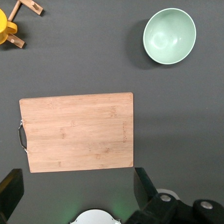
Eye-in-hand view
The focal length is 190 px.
I need to line up with the board at 77,131. How far sideways?

Left 3.1 cm

